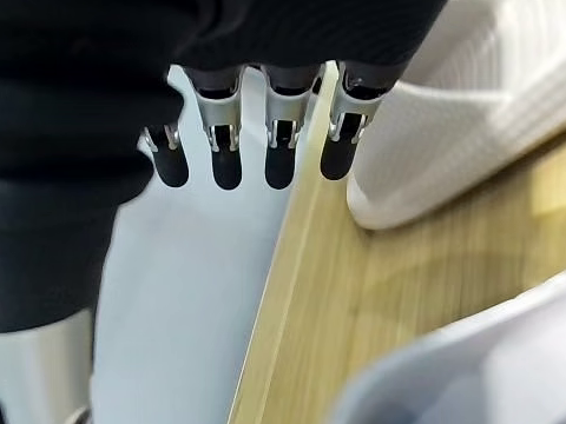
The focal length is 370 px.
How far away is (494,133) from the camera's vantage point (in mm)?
176

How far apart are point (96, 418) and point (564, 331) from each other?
33.7 cm

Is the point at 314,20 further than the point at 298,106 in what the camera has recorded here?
No

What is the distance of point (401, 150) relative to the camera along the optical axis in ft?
0.712

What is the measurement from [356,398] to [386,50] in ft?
0.391

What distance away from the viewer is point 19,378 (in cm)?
5.5

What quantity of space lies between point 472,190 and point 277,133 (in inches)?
4.18

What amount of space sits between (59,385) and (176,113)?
0.167ft

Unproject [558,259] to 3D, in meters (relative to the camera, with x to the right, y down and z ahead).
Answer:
(0.101, 0.018, 0.145)

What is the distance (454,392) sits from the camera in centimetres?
14.8

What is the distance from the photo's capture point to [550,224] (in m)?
0.154

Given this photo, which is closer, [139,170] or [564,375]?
[139,170]

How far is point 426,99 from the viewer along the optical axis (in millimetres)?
199

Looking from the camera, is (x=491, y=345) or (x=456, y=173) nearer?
(x=491, y=345)

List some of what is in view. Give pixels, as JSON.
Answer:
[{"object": "shelf board", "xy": [366, 300]}, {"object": "white ribbed slipper", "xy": [484, 77]}]

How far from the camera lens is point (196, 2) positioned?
53 millimetres

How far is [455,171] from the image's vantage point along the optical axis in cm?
19.3

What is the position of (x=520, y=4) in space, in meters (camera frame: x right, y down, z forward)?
(0.114, -0.100, 0.199)
